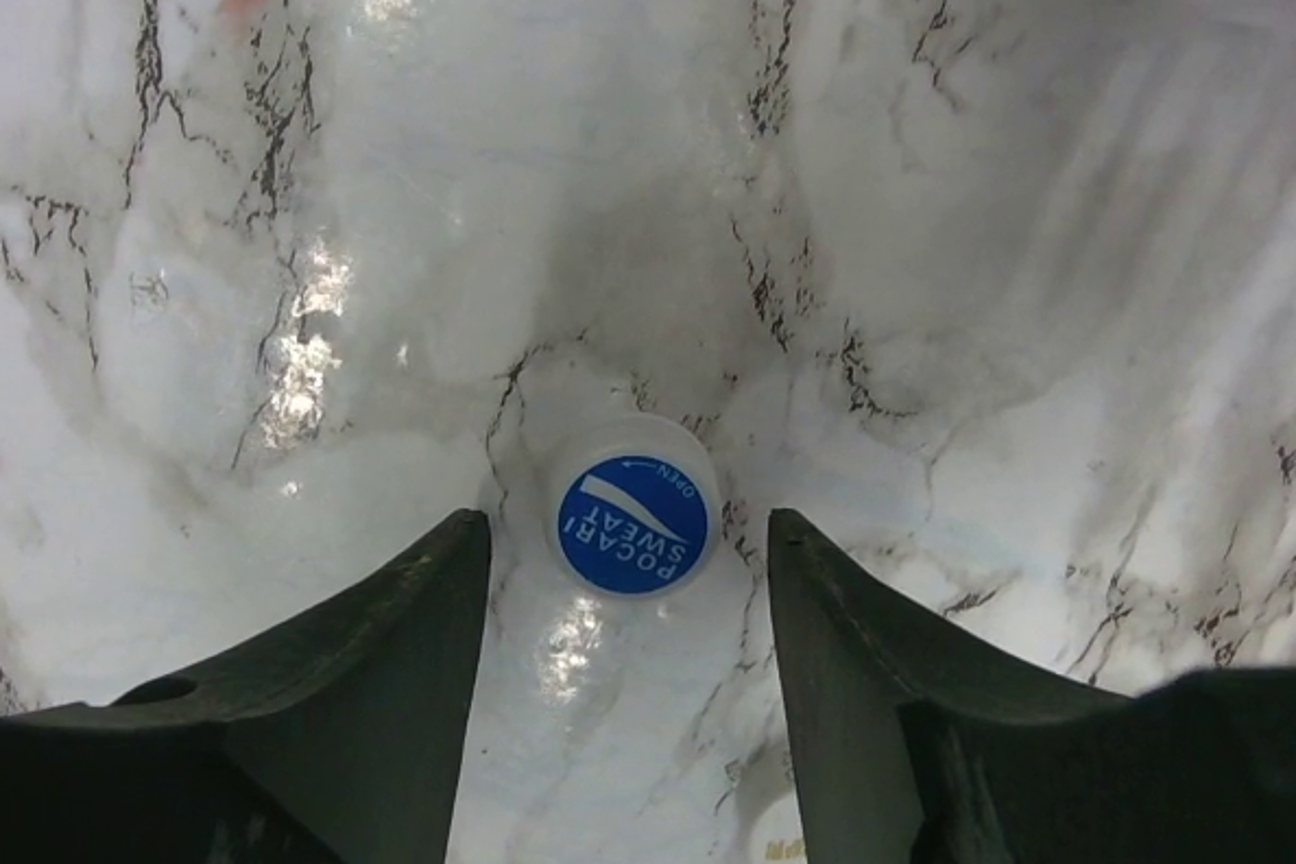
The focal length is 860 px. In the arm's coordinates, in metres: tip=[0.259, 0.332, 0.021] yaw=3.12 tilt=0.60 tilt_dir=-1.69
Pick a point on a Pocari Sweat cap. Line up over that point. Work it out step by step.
Pocari Sweat cap: at (633, 522)
Spot straight below the gripper: (625, 530)
Gap right in the picture ≈ 0.001 m
Gap up in the picture ≈ 0.005 m
Picture right, in the arm's axes = (cos(yaw), sin(yaw)) = (cos(3.12), sin(3.12)) = (-1.000, 0.022)
Picture up, in the arm's axes = (-sin(yaw), cos(yaw)) = (-0.022, -1.000)
Move = gap right * picture right + gap up * picture up = 0.001 * (-1.000, 0.022) + 0.005 * (-0.022, -1.000) = (-0.001, -0.005) m
Target = tip + move = (0.259, 0.332) + (-0.001, -0.005) = (0.258, 0.327) m
Distance to move = sqrt((-0.001)^2 + (-0.005)^2) = 0.005 m
Lined up before moving (within 0.02 m)? 0.005 < 0.02, so yes
